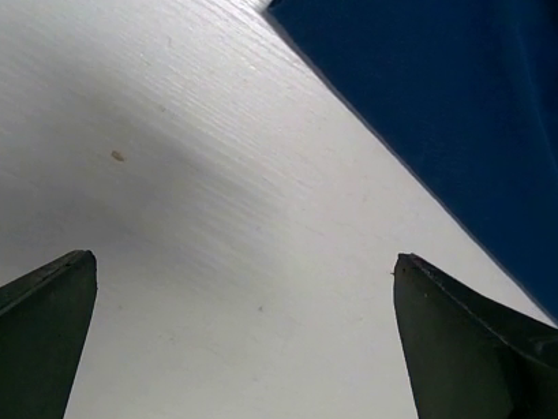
point (67, 227) z distance from camera - 25 centimeters
point (81, 206) camera distance - 25 centimeters
point (201, 193) distance from viewpoint - 26 centimeters
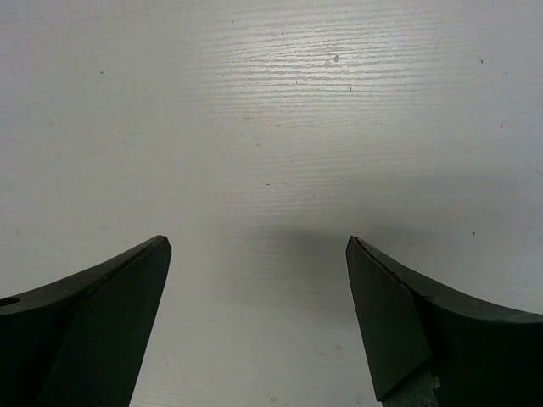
point (188, 280) z distance from camera - 29 centimeters
point (337, 59) camera distance - 22 centimeters
point (508, 205) distance from viewpoint - 22 centimeters
